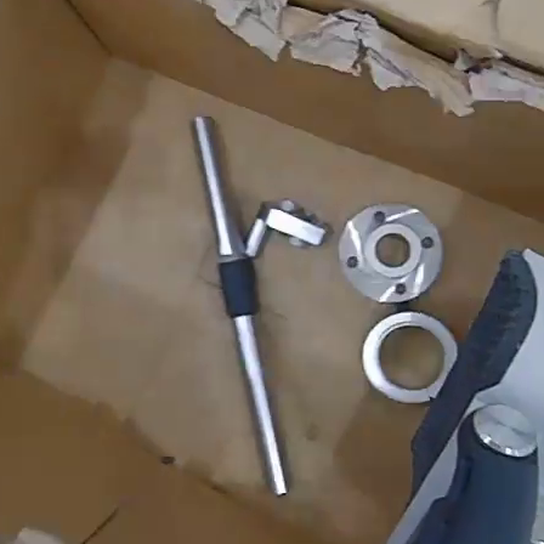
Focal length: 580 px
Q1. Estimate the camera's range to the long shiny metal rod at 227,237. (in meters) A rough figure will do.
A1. I'd say 0.34m.

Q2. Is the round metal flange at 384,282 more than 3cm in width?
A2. Yep

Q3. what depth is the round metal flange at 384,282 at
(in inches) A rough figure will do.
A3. Roughly 13in.

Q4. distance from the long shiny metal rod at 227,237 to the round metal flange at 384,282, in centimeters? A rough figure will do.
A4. Straight line: 9cm.

